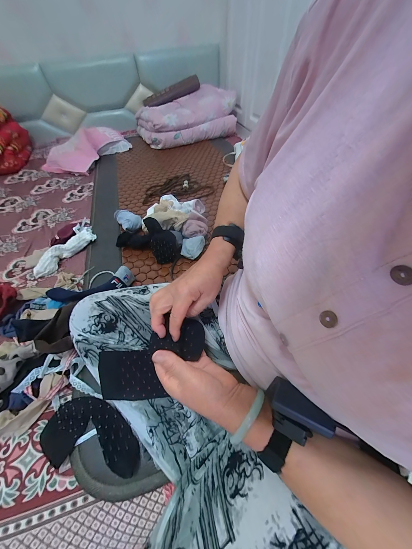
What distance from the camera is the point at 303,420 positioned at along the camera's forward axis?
0.690 feet

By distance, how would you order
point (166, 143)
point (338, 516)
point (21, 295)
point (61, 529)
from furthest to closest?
point (166, 143) > point (21, 295) > point (61, 529) > point (338, 516)

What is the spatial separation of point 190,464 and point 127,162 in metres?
1.310

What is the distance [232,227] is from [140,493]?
461 mm

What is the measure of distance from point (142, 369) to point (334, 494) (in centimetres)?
27.1

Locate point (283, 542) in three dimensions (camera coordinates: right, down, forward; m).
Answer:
(0.080, 0.278, 0.202)

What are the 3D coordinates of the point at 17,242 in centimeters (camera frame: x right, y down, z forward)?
(-72.1, -12.4, 74.9)

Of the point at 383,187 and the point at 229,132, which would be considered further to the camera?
the point at 229,132

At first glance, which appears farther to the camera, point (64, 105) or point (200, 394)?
point (64, 105)

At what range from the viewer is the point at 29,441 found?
354 mm

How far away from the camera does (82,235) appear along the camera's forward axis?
0.654 meters

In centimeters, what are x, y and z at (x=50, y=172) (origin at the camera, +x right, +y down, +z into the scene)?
(-87.2, -57.1, 109.7)

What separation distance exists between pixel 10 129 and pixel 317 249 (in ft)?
6.306

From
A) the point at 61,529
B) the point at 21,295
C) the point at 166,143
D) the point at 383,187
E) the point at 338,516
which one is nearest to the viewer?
the point at 383,187

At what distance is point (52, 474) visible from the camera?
32.6cm

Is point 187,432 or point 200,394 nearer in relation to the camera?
point 200,394

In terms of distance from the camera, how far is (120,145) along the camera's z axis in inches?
47.08

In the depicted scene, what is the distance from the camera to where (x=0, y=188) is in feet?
3.339

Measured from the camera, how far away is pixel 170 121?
1.120 m

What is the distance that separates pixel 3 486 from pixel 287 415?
47.3cm

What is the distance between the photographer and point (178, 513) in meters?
0.254

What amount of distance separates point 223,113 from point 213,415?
1.505 m

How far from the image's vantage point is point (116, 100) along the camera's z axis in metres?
1.417
